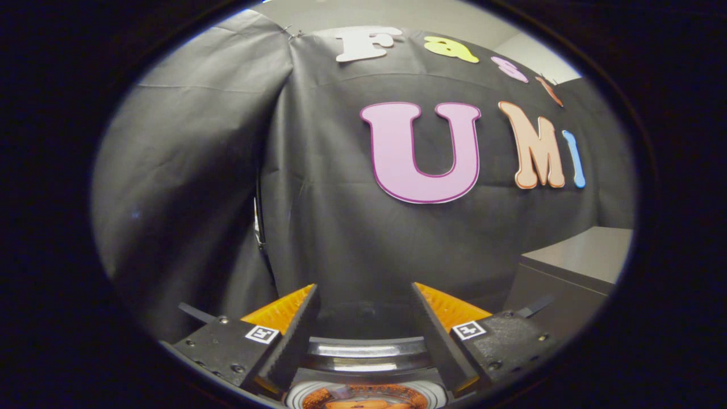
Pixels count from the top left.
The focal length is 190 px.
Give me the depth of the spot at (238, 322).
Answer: about 6 cm
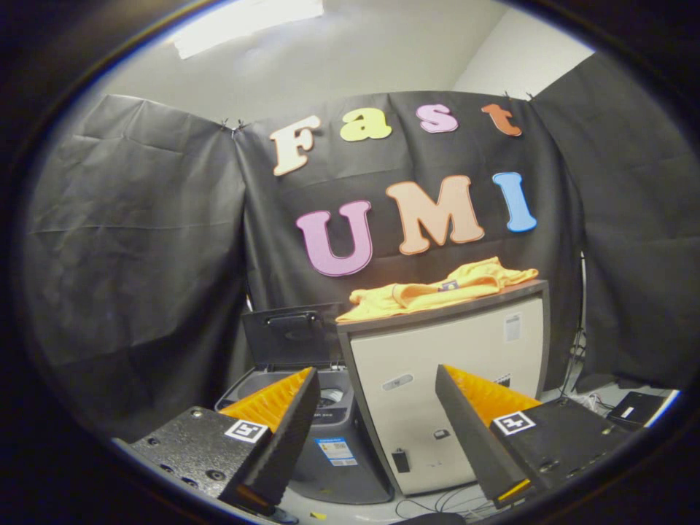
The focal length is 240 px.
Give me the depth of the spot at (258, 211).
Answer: about 96 cm
